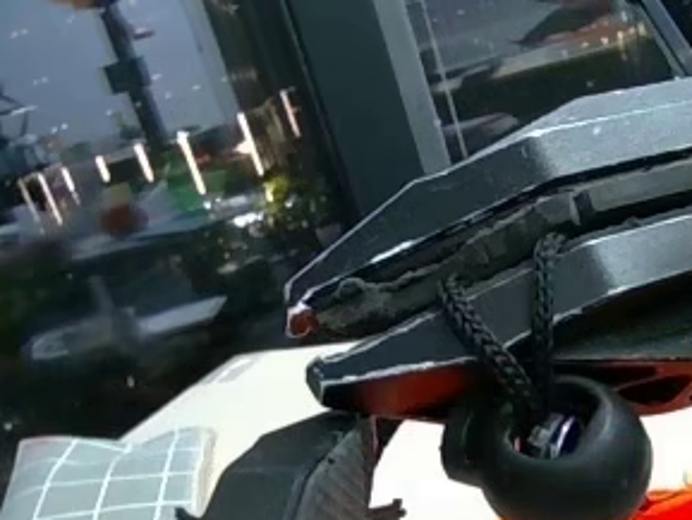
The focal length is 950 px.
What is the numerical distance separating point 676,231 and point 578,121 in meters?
0.016

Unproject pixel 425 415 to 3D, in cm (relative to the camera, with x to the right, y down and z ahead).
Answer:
(0.8, 1.6, 9.4)

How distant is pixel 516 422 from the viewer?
8.6 cm

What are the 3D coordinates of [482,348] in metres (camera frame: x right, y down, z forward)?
(0.013, 0.008, 0.088)

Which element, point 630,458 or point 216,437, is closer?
point 630,458

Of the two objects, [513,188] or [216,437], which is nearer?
[513,188]

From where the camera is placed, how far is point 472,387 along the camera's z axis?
90mm

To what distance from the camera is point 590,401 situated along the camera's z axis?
0.085 m

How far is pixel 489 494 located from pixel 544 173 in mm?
33

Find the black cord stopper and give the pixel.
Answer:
(547,456)

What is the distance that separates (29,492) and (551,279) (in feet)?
1.870

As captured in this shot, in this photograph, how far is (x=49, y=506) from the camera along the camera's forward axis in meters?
0.576

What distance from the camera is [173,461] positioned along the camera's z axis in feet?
2.066

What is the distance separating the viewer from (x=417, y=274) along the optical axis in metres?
0.095

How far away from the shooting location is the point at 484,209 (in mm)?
96

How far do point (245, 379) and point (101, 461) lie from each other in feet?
0.635

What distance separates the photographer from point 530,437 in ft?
0.277
